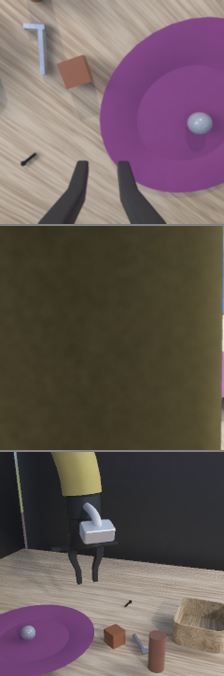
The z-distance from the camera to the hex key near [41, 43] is twenty centimetres.
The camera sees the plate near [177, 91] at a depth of twenty-three centimetres.
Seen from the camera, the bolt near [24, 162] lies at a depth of twenty-five centimetres.
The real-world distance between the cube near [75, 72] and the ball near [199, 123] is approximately seventeen centimetres.
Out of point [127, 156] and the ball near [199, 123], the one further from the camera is point [127, 156].
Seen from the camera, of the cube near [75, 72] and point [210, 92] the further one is point [210, 92].
